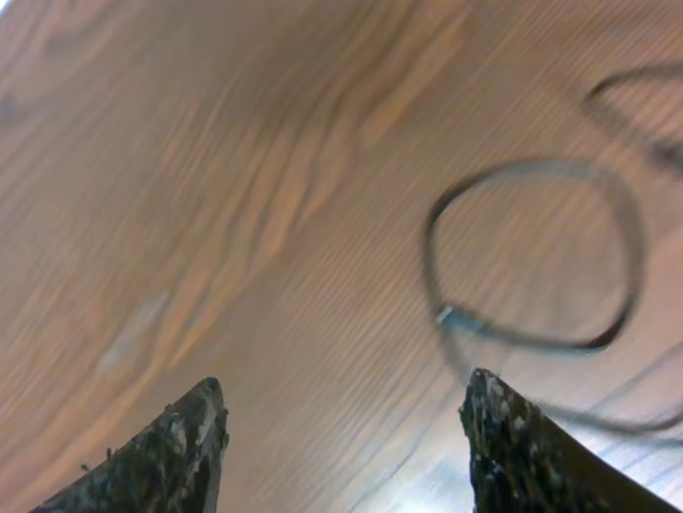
Q1. How far is the spot at (501, 492) from me, looking through this camera?
A1. 7.4 centimeters.

Q2. Between the spot at (256, 473) and the spot at (14, 91), which is nearer the lens?
A2. The spot at (256, 473).

Q3. For the spot at (544, 443) and the spot at (148, 193), which is farther from the camera?
A3. The spot at (148, 193).

